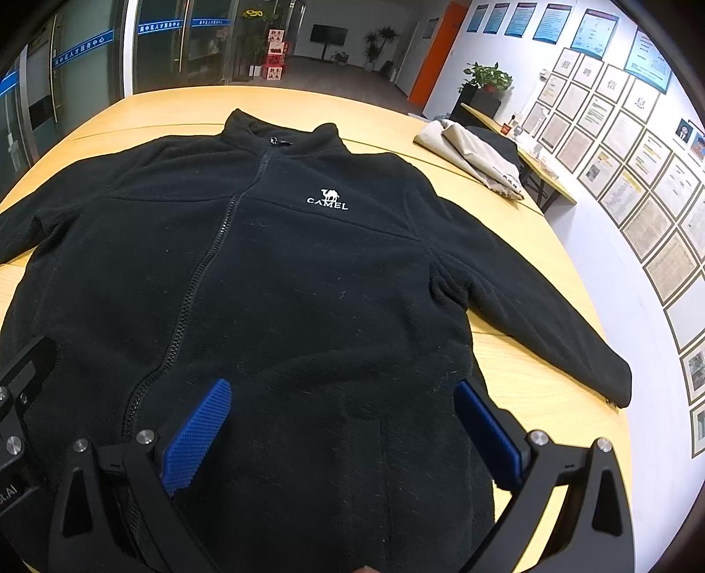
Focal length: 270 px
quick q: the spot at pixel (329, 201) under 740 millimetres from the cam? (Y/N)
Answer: Y
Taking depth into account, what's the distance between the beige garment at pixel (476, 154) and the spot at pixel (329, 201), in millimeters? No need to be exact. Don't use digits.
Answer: four hundred sixty-seven millimetres
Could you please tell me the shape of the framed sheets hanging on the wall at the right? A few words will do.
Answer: Rectangular
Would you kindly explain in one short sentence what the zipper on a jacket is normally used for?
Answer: It is used to fasten the front of the jacket closed or to open it.
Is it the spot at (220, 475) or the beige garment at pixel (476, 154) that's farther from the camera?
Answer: the beige garment at pixel (476, 154)
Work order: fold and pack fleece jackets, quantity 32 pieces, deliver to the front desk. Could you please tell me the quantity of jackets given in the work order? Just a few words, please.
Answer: 32 pieces
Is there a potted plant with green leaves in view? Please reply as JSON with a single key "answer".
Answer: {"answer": "yes"}
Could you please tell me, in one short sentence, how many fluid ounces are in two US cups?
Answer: There are 16 US fluid ounces in two US cups.
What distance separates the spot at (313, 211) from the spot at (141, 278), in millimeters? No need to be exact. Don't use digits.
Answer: two hundred two millimetres
